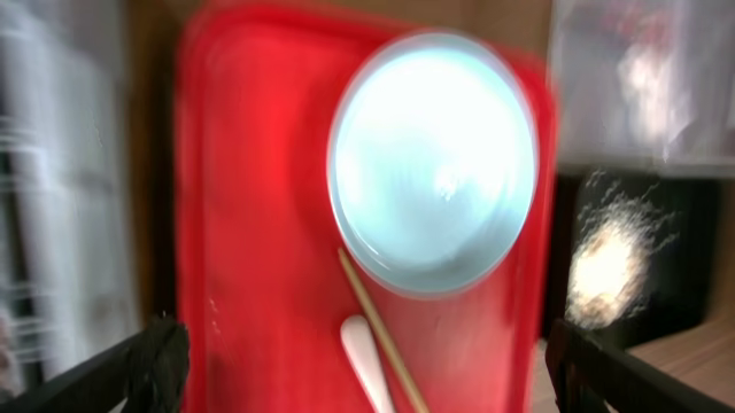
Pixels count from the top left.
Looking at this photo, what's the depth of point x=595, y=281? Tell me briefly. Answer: 38.4 cm or so.
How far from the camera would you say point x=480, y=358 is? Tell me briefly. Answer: It's roughly 33.3 cm from the lens.
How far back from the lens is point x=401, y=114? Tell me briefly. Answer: 26.6 cm or so.
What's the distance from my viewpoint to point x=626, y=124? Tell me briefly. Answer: Roughly 37.9 cm.
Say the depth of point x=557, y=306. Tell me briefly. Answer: Its depth is about 33.2 cm.
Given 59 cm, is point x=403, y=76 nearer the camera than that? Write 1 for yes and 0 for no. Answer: 1
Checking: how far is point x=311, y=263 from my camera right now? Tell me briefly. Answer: Looks like 25.5 cm.
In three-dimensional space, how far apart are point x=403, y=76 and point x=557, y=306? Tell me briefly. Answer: My estimate is 24.3 cm.
